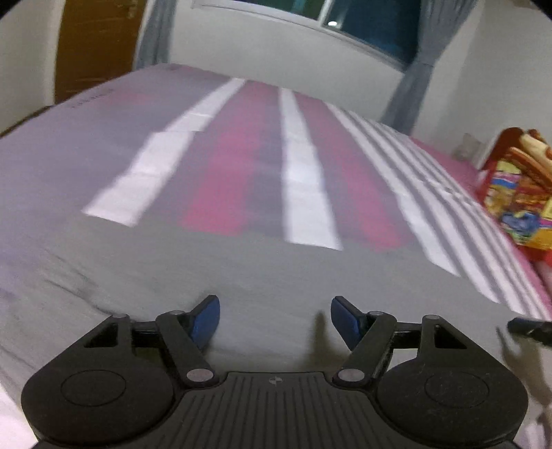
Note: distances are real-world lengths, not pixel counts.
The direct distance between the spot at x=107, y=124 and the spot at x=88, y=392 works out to 410 millimetres.
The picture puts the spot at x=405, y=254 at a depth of 272 millimetres.
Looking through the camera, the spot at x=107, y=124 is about 304 millimetres away.
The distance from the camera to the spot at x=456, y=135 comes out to 1509 millimetres.
